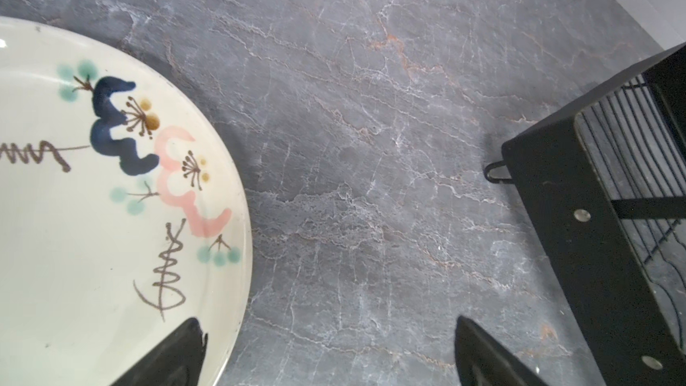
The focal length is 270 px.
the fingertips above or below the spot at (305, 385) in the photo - above
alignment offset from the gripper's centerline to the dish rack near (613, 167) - 29.5 centimeters right and 3.3 centimeters down
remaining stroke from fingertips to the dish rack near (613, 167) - 19.1 centimeters
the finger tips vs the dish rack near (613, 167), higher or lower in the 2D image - lower
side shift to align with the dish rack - 29.5 centimeters right
